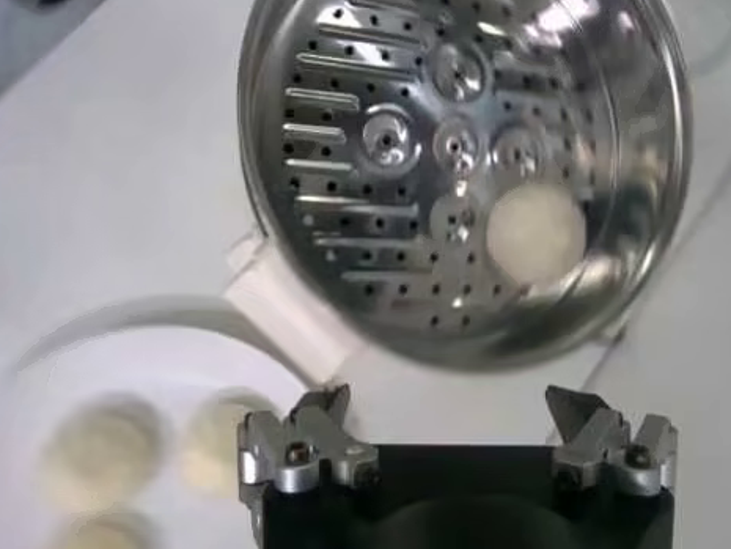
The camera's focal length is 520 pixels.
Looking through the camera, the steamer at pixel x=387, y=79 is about 363 mm away.
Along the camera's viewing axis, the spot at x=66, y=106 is 458 mm out.
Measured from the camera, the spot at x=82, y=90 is 461 mm away.
